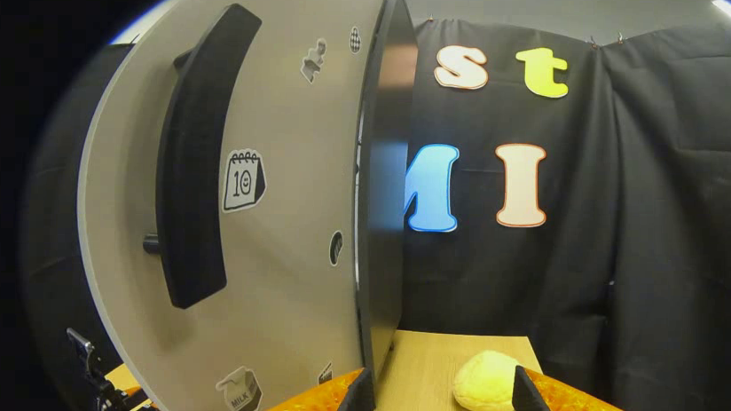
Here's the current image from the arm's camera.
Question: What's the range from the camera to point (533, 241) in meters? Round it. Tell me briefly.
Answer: 0.72 m from the camera.

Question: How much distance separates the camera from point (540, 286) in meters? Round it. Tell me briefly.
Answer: 0.71 m, roughly.

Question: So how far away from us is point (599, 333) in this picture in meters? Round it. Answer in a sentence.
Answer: I'd say 0.58 m.

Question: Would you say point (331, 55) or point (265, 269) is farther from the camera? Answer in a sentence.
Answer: Point (331, 55) is further.

